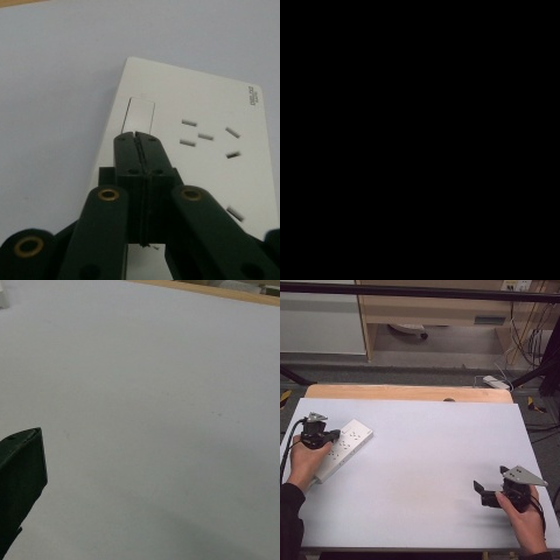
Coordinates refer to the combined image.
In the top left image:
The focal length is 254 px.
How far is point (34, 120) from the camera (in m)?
0.157
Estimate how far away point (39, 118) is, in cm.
15.8
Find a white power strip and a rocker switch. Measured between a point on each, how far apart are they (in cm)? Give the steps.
White power strip: pixel (187, 152), depth ≈ 12.5 cm
Rocker switch: pixel (140, 114), depth ≈ 13.3 cm
Offset across the image ≈ 2.9 cm
Depth offset = 13.3 - 12.5 = 0.8 cm
Straight-line distance = sqrt(offset across the image^2 + depth offset^2) = sqrt(2.9^2 + 0.8^2) = 3.0 cm
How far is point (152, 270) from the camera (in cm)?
8.1
